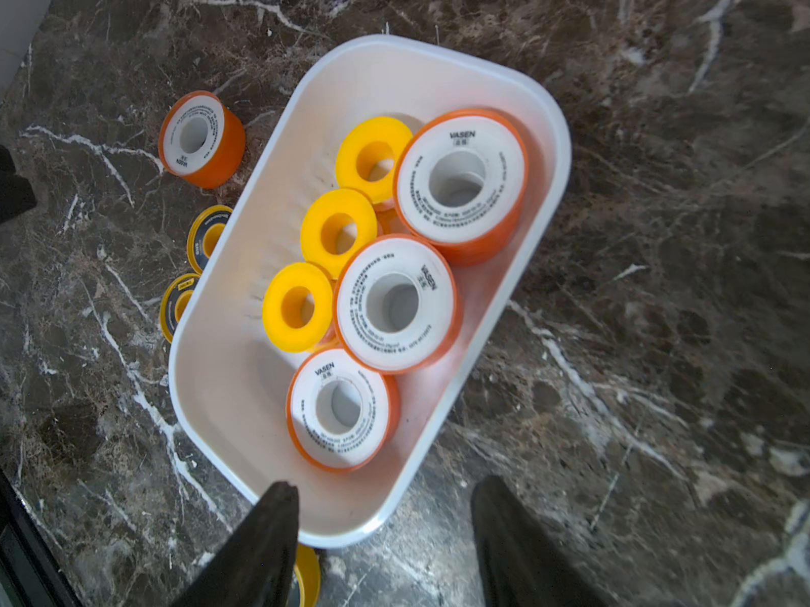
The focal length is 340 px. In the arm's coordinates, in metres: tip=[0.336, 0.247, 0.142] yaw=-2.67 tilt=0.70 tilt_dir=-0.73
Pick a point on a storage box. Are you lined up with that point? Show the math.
Storage box: at (238, 378)
Where the gripper would land, going straight down: (428, 445)
Offset right in the picture ≈ -0.145 m
Offset up in the picture ≈ 0.026 m
Picture right, in the arm's axes = (cos(yaw), sin(yaw)) = (cos(-2.67), sin(-2.67)) = (-0.891, -0.454)
Picture up, in the arm's axes = (-sin(yaw), cos(yaw)) = (0.454, -0.891)
Move = offset right * picture right + offset up * picture up = -0.145 * (-0.891, -0.454) + 0.026 * (0.454, -0.891) = (0.141, 0.043) m
Goal = tip + move = (0.336, 0.247) + (0.141, 0.043) = (0.477, 0.290) m
Distance to move = sqrt(0.141^2 + 0.043^2) = 0.147 m
Lined up (within 0.02 m)? 0.147 >= 0.02, so no
